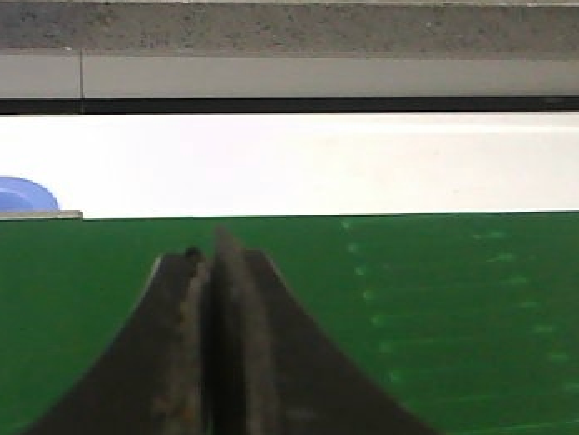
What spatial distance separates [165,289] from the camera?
0.099 m

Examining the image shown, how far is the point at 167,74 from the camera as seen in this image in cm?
57.6

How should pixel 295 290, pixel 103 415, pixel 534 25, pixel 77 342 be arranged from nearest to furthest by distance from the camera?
pixel 103 415 → pixel 77 342 → pixel 295 290 → pixel 534 25

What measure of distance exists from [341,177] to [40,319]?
0.258m

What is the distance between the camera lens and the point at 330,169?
0.565 metres

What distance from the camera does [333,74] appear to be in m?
0.599

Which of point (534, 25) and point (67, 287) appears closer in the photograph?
point (67, 287)

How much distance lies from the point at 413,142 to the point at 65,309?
0.315 m

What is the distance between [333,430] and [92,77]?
530 mm

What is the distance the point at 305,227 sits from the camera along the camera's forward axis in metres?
0.418

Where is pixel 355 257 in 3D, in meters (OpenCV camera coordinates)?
(0.031, 0.019, 0.408)

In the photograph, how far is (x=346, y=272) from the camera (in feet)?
1.312

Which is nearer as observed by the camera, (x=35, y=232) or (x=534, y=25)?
(x=35, y=232)

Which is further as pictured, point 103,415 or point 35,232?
point 35,232

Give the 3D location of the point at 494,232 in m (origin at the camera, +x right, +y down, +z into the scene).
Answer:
(0.103, 0.007, 0.431)

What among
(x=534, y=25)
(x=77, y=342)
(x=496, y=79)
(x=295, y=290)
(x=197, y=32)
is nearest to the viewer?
(x=77, y=342)

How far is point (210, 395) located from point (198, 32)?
0.466 meters

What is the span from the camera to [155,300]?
9.6cm

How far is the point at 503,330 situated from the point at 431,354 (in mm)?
37

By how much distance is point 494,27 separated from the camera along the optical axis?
22.81 inches

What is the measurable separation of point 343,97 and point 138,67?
0.158 metres

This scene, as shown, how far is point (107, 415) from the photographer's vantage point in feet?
0.237

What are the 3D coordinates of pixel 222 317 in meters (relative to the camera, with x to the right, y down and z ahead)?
(-0.008, 0.012, 0.103)
